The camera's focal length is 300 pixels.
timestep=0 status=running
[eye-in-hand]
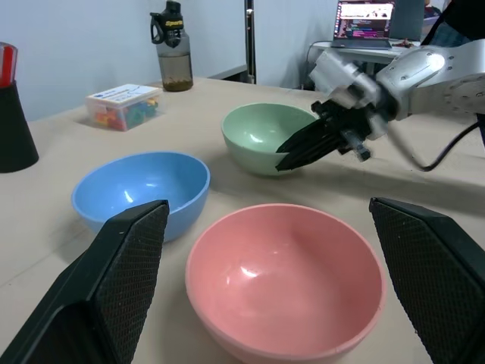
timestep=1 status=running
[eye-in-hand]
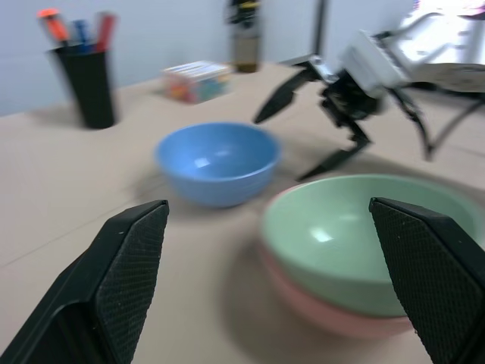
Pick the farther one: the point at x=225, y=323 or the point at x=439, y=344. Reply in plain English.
Measured from the camera, the farther of the point at x=225, y=323 and the point at x=439, y=344 is the point at x=225, y=323.
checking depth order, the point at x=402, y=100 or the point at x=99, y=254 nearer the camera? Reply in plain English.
Between the point at x=402, y=100 and the point at x=99, y=254, the one more in the foreground is the point at x=99, y=254.
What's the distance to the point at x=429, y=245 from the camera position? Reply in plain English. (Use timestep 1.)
The range from the camera to the point at x=429, y=245 is 7.1 cm.
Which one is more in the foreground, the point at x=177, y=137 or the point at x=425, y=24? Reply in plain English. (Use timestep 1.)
Of the point at x=177, y=137 and the point at x=425, y=24, the one in front from the camera's view is the point at x=425, y=24.
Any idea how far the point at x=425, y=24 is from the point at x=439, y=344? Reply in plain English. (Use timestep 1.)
The estimated distance from the point at x=439, y=344 to the point at x=425, y=24 is 30.4 cm.
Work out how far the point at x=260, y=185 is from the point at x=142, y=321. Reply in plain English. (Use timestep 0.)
In the real scene, the point at x=260, y=185 and the point at x=142, y=321 are separated by 32.8 cm, point to point.
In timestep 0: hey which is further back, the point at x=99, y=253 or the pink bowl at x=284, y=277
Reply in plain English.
Looking at the point at x=99, y=253 and the pink bowl at x=284, y=277, the one further back is the pink bowl at x=284, y=277.
